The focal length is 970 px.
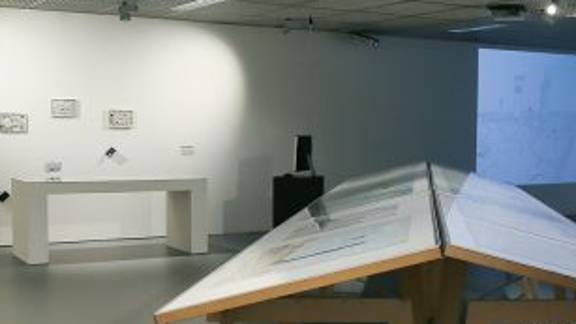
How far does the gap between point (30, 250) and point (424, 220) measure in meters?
7.55

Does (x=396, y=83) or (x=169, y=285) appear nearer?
(x=169, y=285)

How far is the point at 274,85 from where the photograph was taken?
1373 centimetres

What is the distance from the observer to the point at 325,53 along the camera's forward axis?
46.4 ft

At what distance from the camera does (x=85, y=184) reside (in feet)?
35.0

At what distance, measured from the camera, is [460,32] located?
14.0 metres

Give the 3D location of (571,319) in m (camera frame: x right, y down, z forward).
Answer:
(0.89, 0.50, 2.95)

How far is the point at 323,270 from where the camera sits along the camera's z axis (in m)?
2.82

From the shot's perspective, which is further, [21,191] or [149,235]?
[149,235]

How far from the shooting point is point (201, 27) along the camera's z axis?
13.1 m

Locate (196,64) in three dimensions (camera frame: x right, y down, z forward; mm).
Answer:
(-1161, -1254, 13111)

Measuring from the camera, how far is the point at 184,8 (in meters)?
11.7

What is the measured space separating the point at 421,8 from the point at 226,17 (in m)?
2.79

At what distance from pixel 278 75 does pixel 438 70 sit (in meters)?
2.82

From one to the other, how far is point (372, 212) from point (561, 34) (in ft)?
35.1

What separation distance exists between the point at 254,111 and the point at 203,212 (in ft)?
8.89

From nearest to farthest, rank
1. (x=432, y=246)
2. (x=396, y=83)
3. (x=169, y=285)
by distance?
(x=432, y=246), (x=169, y=285), (x=396, y=83)

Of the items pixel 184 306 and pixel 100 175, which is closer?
pixel 184 306

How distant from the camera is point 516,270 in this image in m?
2.73

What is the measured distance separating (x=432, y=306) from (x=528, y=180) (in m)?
10.2

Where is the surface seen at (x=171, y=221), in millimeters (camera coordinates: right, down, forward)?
(-1358, 726, 11843)

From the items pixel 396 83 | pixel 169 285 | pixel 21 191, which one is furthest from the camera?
pixel 396 83

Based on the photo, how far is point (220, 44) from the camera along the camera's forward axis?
1327 centimetres
